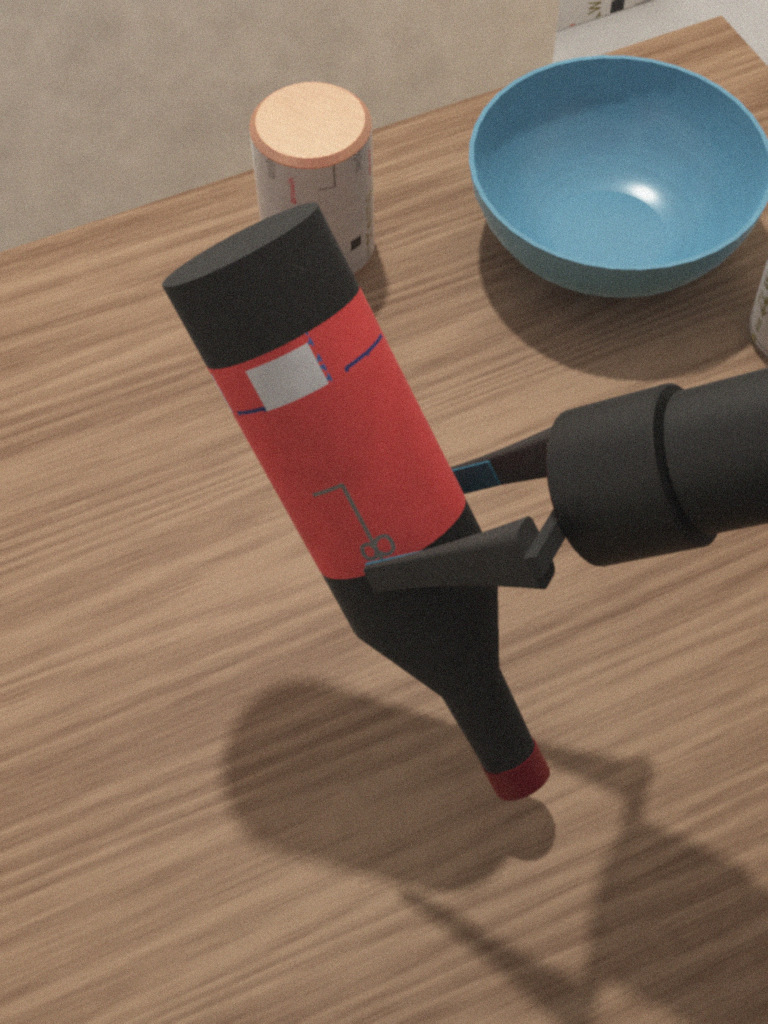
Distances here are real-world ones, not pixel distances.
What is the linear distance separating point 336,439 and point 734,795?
29.9 centimetres

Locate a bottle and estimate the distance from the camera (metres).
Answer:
(353, 463), 0.616 metres

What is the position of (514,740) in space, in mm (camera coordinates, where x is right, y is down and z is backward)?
(63, 111, -697)

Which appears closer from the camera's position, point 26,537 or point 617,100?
point 26,537

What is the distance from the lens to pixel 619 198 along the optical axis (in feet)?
3.183

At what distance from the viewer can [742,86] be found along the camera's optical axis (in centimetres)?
103.5

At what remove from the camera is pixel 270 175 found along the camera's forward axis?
863 mm

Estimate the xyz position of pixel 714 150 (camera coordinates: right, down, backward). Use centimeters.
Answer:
(21.8, -23.9, -94.8)

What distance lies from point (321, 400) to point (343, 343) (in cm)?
2.6

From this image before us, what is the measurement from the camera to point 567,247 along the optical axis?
0.947 m

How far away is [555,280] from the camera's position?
883 mm

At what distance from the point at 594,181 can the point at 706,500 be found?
18.73 inches

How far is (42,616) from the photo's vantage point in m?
0.806

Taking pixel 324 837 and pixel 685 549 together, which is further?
pixel 324 837

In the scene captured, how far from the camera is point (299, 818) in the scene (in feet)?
2.426

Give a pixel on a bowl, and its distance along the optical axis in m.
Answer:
(618, 173), 0.978 m

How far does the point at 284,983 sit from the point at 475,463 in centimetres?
26.8

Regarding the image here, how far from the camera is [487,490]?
2.782 ft
